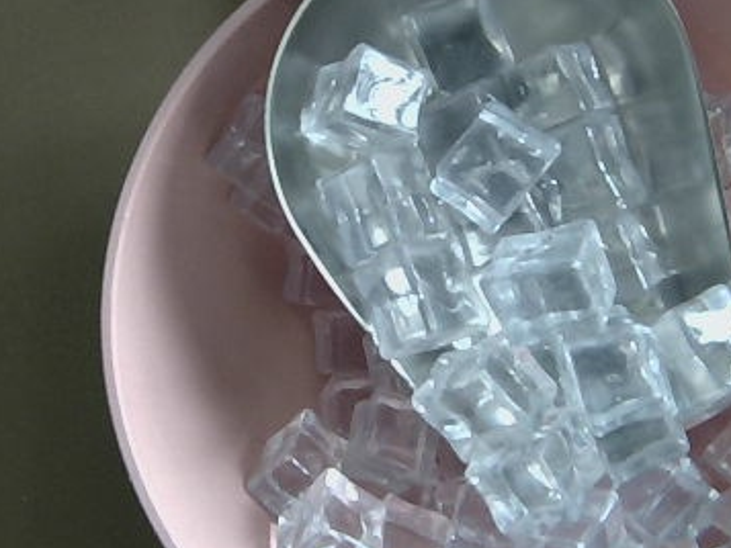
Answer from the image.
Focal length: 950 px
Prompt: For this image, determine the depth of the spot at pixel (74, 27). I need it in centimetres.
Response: About 32.9 cm.

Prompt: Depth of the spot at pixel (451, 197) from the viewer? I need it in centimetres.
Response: 22.6 cm, roughly.

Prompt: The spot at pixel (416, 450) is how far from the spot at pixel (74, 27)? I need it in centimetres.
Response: My estimate is 19.1 cm.

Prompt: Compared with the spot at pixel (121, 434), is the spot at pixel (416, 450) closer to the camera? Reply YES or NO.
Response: NO

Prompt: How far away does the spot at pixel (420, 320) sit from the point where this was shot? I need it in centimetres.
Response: 22.6 cm, roughly.

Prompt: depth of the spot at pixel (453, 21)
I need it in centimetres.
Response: It's 22.6 cm away.

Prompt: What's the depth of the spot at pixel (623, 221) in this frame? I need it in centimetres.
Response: 22.5 cm from the camera.

